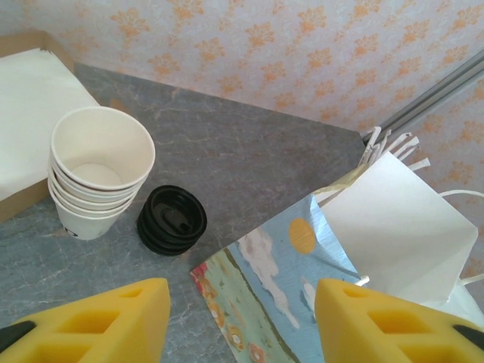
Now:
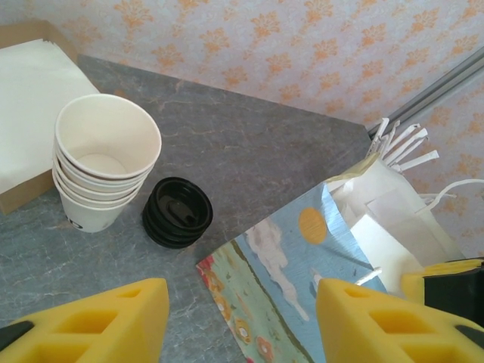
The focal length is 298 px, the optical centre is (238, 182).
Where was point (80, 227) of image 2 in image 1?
[75, 235]
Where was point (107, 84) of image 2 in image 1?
[103, 92]
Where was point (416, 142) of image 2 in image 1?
[408, 150]
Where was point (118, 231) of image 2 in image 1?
[113, 239]
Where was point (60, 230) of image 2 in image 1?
[55, 238]
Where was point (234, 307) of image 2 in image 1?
[227, 314]
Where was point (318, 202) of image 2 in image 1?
[306, 213]
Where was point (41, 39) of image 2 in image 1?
[38, 48]
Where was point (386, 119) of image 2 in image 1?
[378, 128]
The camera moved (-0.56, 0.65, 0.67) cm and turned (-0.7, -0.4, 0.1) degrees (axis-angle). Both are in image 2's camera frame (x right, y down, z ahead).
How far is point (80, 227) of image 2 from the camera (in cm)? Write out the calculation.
Match in image 1: (75, 235)
Lens distortion: small
Corrected for the turn = (75, 235) rotated by (0.7, 0.4, -0.1) degrees = (78, 231)
Parallax in y = 231 - 227 = 4 px, too small to triangulate
Depth by eye ≈ 36.6 cm
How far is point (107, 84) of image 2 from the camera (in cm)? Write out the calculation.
Match in image 1: (103, 92)
Lens distortion: small
Corrected for the turn = (103, 92) rotated by (0.7, 0.4, -0.1) degrees = (105, 89)
Parallax in y = 89 - 84 = 5 px, too small to triangulate
Depth by eye ≈ 50.6 cm
